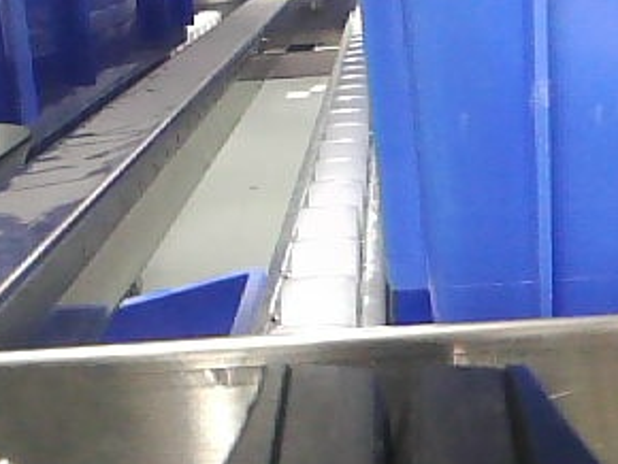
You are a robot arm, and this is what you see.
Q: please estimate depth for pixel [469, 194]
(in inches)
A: Somewhere near 9.7 inches.
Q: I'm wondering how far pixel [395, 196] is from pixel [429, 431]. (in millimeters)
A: Estimated: 175 millimeters.
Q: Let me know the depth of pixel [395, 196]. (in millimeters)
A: Depth: 269 millimeters.
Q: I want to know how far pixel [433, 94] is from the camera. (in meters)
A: 0.238 meters, roughly.
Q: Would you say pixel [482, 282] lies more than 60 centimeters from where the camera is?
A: No
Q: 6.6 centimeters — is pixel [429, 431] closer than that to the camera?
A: No
